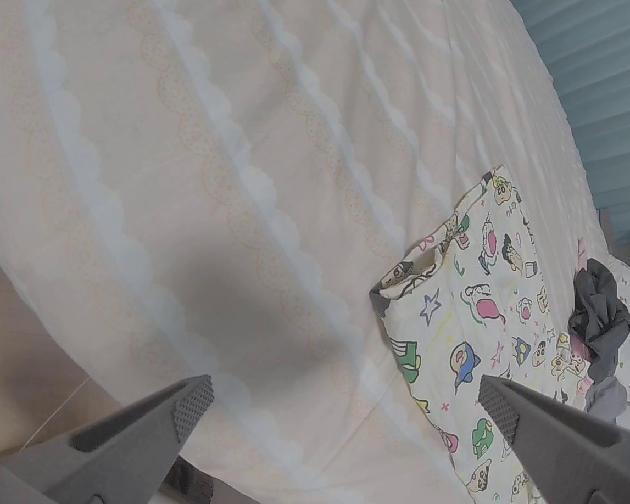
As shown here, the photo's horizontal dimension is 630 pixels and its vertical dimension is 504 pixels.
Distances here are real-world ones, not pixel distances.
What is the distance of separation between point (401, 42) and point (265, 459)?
0.39m

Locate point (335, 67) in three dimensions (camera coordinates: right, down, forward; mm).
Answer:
(14, -147, 201)

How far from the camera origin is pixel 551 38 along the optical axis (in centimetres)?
83.6

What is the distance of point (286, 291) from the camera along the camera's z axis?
0.543ft

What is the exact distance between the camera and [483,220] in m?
0.29

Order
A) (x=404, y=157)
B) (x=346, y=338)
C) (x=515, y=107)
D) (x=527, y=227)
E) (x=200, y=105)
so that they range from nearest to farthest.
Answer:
1. (x=200, y=105)
2. (x=346, y=338)
3. (x=404, y=157)
4. (x=527, y=227)
5. (x=515, y=107)

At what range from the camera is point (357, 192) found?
0.20 metres

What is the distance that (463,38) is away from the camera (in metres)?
0.35

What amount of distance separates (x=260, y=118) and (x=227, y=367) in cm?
14.6

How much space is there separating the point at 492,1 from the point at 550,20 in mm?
690

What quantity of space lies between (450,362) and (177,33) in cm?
30.1

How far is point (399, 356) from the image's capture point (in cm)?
19.1

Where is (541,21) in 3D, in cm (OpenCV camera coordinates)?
(101.0, -106.1, 81.1)

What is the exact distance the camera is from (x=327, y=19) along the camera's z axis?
204 mm

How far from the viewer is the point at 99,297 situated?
0.12 meters

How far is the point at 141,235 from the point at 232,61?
12.0 centimetres

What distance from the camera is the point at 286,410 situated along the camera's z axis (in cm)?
15.8

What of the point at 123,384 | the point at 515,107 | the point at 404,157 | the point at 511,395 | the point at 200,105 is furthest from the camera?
the point at 515,107

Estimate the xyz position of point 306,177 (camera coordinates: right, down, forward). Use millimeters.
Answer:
(-6, -48, 179)

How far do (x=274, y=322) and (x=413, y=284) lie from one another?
9.0 cm

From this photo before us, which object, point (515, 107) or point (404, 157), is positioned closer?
point (404, 157)

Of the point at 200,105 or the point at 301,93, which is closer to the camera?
the point at 200,105

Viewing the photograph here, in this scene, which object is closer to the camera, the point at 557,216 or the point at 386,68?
the point at 386,68
